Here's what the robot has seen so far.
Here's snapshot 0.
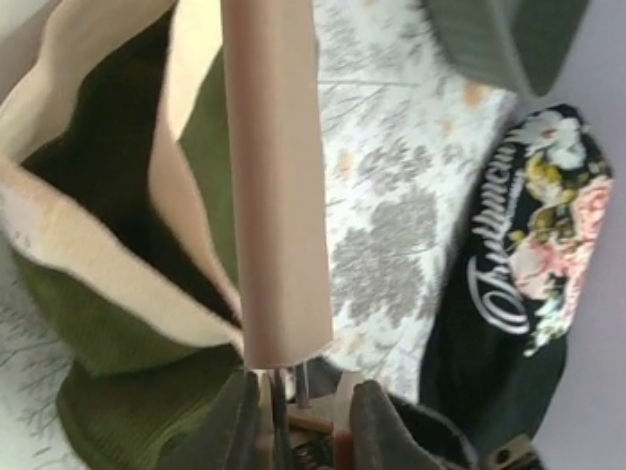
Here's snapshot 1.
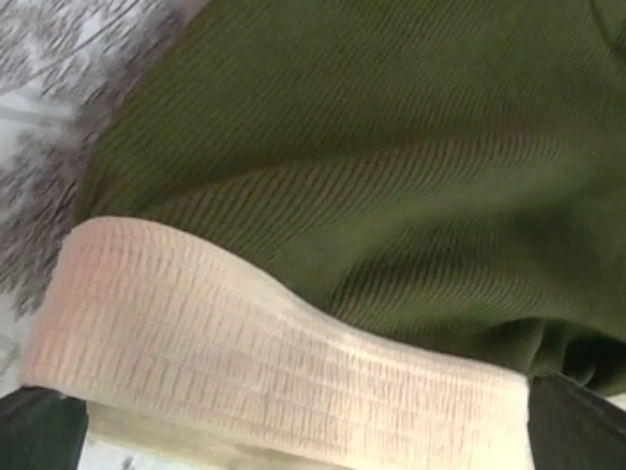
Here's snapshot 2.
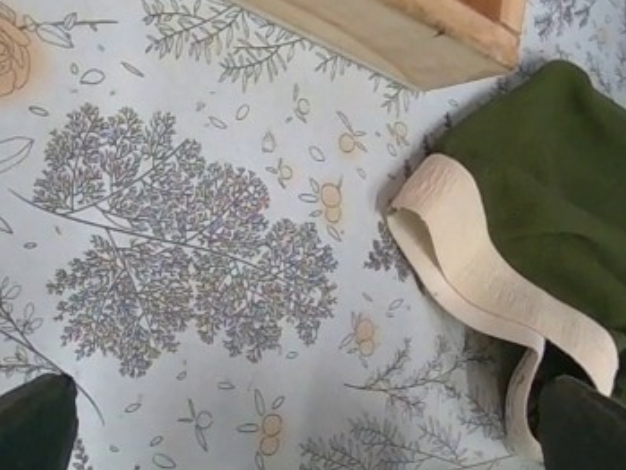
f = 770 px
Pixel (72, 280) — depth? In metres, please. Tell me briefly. Looks like 0.249 m.
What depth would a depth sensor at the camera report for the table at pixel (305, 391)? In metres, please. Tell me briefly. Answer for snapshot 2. 0.310 m, roughly.
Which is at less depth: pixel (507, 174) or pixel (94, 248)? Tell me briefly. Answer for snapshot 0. It looks like pixel (94, 248) is nearer.
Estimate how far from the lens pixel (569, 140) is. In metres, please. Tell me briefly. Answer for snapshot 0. 0.677 m, roughly.
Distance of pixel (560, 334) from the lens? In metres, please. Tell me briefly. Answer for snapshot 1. The depth is 0.255 m.
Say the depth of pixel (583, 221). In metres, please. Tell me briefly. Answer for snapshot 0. Roughly 0.678 m from the viewpoint.
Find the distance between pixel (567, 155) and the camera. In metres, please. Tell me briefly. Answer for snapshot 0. Roughly 0.672 m.
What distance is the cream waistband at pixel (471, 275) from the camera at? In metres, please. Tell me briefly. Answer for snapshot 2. I'd estimate 0.363 m.
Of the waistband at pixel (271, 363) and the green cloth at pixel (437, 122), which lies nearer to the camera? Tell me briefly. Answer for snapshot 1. It looks like the waistband is nearer.
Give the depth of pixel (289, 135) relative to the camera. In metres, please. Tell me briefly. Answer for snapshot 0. 0.128 m from the camera.
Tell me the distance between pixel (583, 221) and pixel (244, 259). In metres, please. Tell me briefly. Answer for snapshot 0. Just about 0.606 m.
